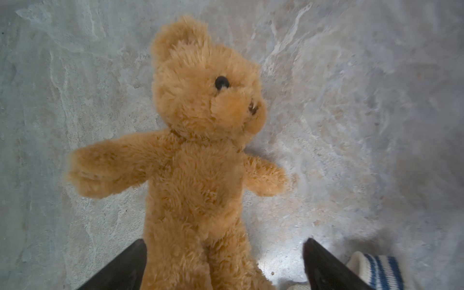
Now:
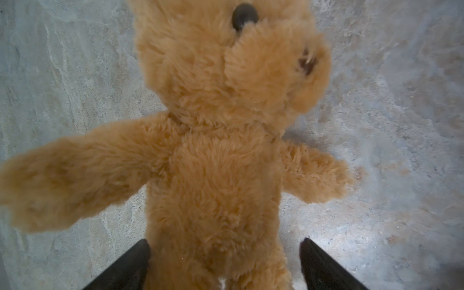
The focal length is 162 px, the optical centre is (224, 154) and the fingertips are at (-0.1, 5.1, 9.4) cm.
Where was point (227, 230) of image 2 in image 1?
[208, 203]
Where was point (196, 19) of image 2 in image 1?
[196, 82]
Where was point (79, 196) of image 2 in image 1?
[118, 175]
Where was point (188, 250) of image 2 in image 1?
[183, 216]
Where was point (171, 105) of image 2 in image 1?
[174, 125]
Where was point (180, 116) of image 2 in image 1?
[179, 132]
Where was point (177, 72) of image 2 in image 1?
[183, 106]
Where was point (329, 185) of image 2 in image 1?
[274, 182]
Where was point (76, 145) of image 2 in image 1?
[117, 144]
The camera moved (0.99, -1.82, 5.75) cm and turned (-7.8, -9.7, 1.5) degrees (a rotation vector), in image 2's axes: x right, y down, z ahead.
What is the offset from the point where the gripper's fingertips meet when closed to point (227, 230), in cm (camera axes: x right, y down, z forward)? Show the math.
Same point in image 1: (208, 203)
Lens distortion: small
Corrected for the turn = (208, 203) rotated by (7.8, 9.7, -1.5) degrees = (237, 180)
Shift in y = 180 − 230 = -50 px
Pixels from centre = 180 − 154 = 26 px
Depth = (focal length × move down − pixels from centre × move ahead) / shift = (162 × (-1.82) − 26 × 5.75) / (-50) = (-294.84 − 149.5) / (-50) = -444.34 / (-50) = 8.9 cm
Right of the camera ≈ 0.2 cm
Down from the camera ≈ 3.9 cm
Offset = (right, down, depth) − fingertips = (0.2, 3.9, 8.9) − (-0.1, 5.1, 9.4) = (0.3, -1.2, -0.5) cm
Between the fingers? maybe
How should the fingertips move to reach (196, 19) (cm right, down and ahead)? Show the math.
Same point in image 1: (196, 82)
Lens distortion: small
Corrected for the turn = (196, 82) rotated by (7.8, 9.7, -1.5) degrees = (220, 56)
Shift in y = 56 − 19 = 37 px
Pixels from centre = 56 − 154 = -98 px
Depth = (focal length × move down − pixels from centre × move ahead) / shift = (162 × (-1.82) − (-98) × 5.75) / 37 = (-294.84 − (-563.5)) / 37 = 268.66 / 37 = 7.3 cm
Right of the camera ≈ -1.3 cm
Down from the camera ≈ -5.7 cm
Offset = (right, down, depth) − fingertips = (-1.3, -5.7, 7.3) − (-0.1, 5.1, 9.4) = (-1.2, -10.8, -2.1) cm
Between the fingers? no
